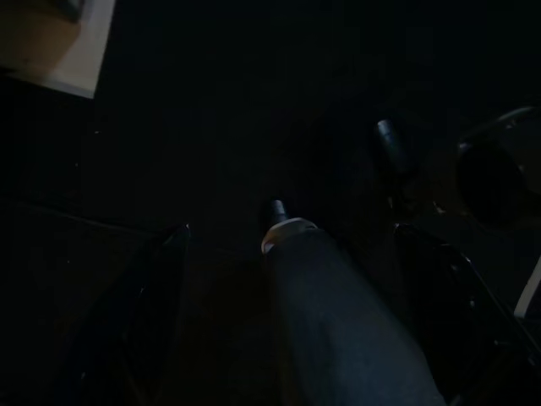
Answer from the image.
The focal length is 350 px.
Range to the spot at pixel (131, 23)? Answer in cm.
54.7 centimetres
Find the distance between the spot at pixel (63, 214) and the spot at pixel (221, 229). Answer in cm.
25.8 centimetres
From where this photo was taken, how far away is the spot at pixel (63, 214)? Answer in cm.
56.4 centimetres
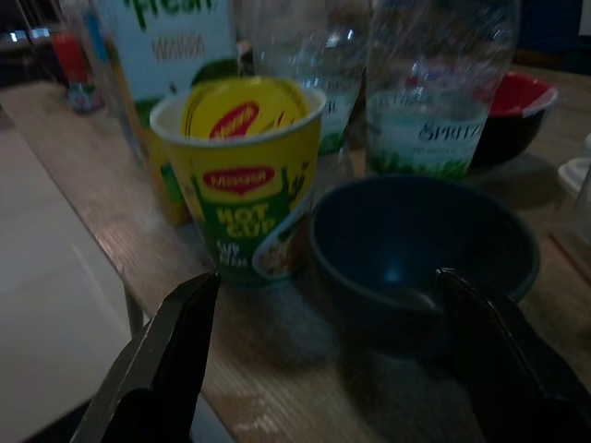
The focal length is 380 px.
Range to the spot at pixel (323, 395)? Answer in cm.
18.1 centimetres
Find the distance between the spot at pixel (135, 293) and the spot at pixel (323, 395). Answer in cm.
13.8 centimetres
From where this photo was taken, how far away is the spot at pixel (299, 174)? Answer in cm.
19.7 centimetres
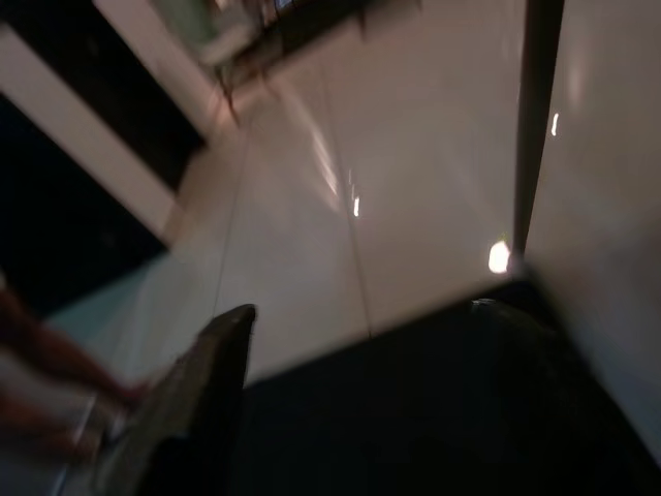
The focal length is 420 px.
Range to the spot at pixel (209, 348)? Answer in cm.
8.3 centimetres
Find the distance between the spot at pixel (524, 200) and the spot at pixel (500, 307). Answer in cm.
71.7 centimetres
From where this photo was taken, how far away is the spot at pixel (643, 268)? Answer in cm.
82.7 centimetres
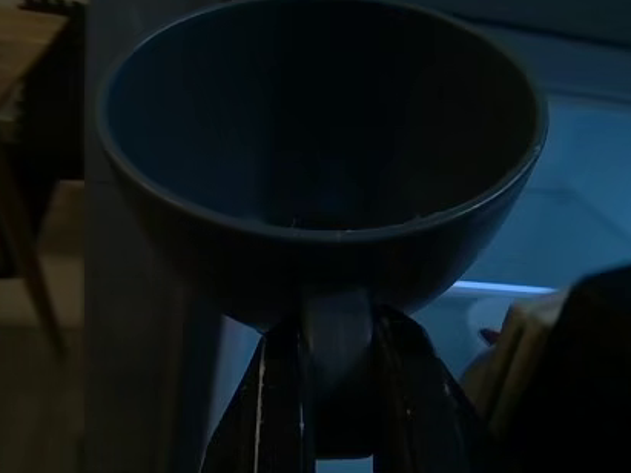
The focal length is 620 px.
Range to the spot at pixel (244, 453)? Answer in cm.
7.3 centimetres
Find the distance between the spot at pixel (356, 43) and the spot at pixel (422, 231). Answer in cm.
7.6 centimetres
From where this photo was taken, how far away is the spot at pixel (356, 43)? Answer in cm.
15.8 centimetres
